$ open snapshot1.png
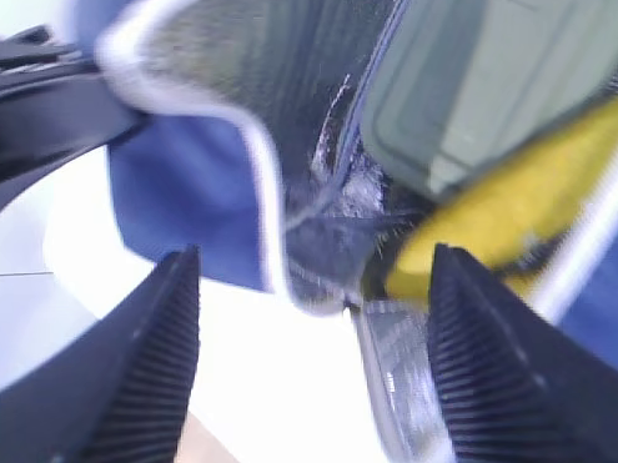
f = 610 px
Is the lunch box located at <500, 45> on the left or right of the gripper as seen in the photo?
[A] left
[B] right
B
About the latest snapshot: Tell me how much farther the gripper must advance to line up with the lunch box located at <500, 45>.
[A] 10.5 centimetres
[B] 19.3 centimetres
B
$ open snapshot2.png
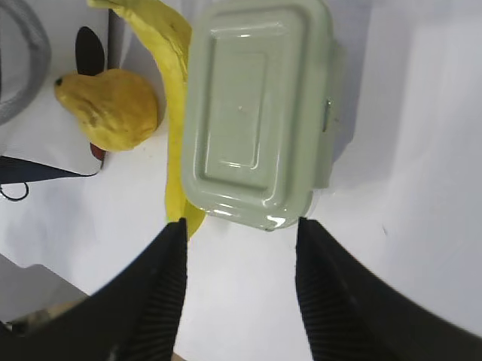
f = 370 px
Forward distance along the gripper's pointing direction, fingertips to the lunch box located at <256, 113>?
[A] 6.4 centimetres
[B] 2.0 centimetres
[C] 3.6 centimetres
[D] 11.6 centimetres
D
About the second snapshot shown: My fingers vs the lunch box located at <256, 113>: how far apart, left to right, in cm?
Right 1.3 centimetres.
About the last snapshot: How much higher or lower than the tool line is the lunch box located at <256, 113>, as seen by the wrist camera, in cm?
Up 1.0 centimetres.
